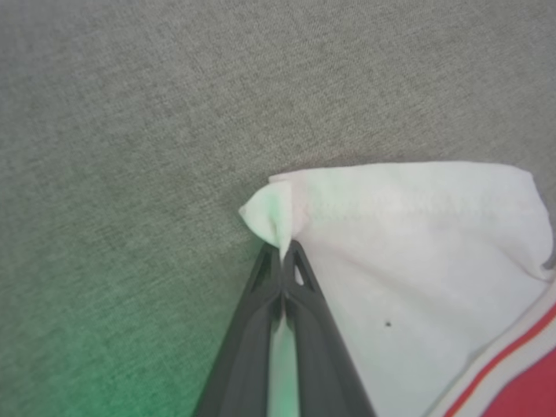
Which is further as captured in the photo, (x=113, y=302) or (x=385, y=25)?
(x=385, y=25)

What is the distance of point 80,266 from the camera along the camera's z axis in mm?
94

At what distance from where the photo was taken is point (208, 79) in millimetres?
108

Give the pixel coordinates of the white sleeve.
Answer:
[409,231]

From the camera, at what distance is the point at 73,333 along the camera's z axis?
9.3 cm

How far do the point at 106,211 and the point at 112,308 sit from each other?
3.2 cm

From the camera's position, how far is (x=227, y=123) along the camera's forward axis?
0.353 feet

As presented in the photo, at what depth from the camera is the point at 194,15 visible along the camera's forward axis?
0.366 ft

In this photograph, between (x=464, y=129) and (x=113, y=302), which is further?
(x=464, y=129)

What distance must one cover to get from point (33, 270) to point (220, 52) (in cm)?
10.1

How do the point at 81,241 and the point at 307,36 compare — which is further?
the point at 307,36

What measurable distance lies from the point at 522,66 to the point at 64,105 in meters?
0.215

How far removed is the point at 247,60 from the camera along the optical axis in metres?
0.112

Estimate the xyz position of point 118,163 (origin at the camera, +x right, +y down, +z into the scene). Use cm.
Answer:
(-5.5, -1.6, 9.9)

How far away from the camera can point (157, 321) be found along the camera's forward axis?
0.099 m

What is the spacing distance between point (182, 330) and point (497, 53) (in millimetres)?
198

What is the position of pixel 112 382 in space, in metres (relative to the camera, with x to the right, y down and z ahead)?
(-0.056, 0.059, 0.097)

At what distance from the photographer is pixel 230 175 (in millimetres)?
106
